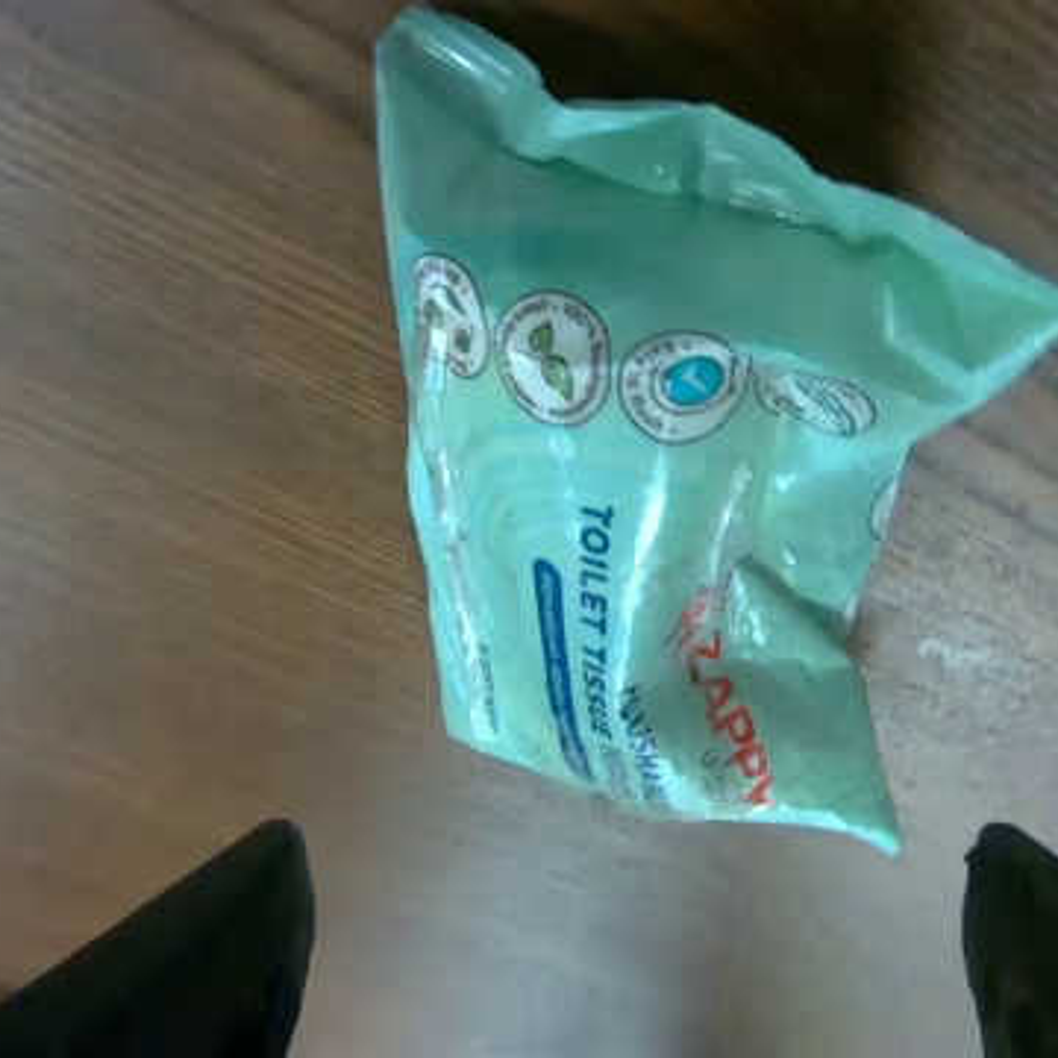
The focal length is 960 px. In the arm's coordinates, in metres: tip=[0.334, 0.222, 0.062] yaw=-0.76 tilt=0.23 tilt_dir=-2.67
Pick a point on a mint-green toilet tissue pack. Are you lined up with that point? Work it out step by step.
Mint-green toilet tissue pack: at (650, 483)
Spot straight below the gripper: (646, 643)
Offset right in the image ≈ 0.000 m
Offset up in the image ≈ 0.023 m
Image right, in the arm's axes = (cos(yaw), sin(yaw)) = (cos(-0.76), sin(-0.76)) = (0.725, -0.689)
Image up, in the arm's axes = (-sin(yaw), cos(yaw)) = (0.689, 0.725)
Move = offset right × image right + offset up × image up = 0.000 × (0.725, -0.689) + 0.023 × (0.689, 0.725) = (0.016, 0.017) m
Goal = tip + move = (0.334, 0.222) + (0.016, 0.017) = (0.350, 0.239) m
Length of the move = √(0.016² + 0.017²) = 0.023 m
Lined up (within 0.02 m)? 0.023 ≥ 0.02, so no
